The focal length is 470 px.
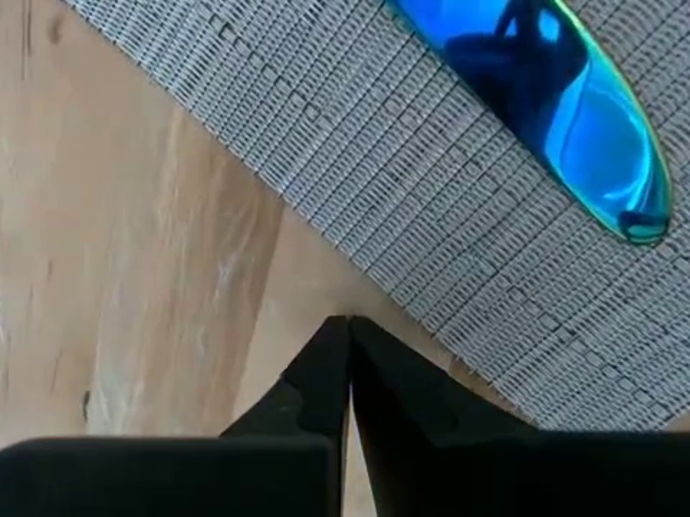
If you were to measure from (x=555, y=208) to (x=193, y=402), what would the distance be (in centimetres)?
10.0

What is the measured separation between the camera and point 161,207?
111mm

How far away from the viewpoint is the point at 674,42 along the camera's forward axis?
86mm

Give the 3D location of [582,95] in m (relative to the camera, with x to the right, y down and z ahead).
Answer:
(0.042, -0.029, 0.086)

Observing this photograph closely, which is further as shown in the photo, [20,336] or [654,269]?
[20,336]

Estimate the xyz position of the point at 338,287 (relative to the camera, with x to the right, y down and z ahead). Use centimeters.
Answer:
(-0.2, 0.7, 10.8)

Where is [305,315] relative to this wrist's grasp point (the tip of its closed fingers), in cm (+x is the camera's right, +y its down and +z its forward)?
(-1.1, -0.5, 0.2)

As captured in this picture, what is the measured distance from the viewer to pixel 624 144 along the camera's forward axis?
0.09m

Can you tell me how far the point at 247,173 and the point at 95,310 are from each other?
0.195 feet

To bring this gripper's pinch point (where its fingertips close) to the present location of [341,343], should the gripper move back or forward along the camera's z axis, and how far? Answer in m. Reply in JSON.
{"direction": "back", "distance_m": 0.022}

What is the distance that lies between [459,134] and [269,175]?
4.1 cm

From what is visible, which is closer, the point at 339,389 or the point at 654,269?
the point at 339,389

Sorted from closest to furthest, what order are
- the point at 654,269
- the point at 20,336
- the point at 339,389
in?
the point at 339,389, the point at 654,269, the point at 20,336

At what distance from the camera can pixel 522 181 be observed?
0.314 feet

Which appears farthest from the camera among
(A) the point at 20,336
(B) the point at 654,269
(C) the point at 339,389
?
(A) the point at 20,336

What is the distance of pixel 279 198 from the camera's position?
105 millimetres

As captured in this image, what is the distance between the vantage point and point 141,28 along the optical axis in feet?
0.33

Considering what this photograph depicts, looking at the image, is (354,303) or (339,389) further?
(354,303)

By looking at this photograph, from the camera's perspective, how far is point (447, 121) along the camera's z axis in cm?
9.5

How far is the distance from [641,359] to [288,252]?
7.7 centimetres

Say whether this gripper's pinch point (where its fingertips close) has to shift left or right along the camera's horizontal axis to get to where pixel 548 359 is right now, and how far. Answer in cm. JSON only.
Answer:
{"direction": "right", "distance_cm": 4.2}

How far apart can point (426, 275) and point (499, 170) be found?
0.03 meters

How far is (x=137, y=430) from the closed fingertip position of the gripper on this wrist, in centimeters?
7.1

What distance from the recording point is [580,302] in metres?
0.10

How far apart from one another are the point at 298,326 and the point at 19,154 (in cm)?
8.5

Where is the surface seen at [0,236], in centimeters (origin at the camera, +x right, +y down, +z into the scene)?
(-9.6, -0.6, 12.2)

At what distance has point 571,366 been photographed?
0.10 meters
